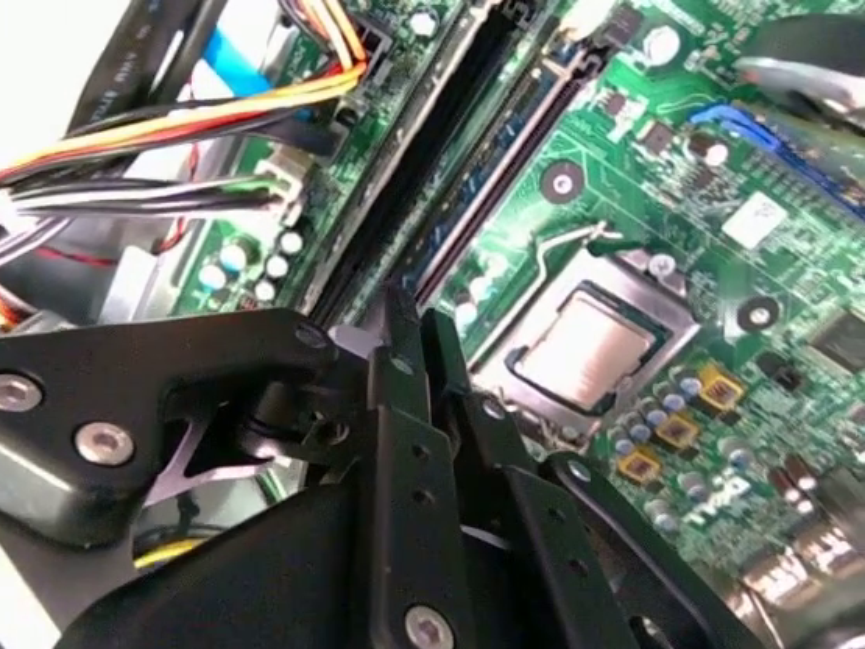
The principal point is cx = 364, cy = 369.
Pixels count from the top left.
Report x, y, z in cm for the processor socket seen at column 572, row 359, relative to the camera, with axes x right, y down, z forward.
(6.5, -0.3, 19.2)
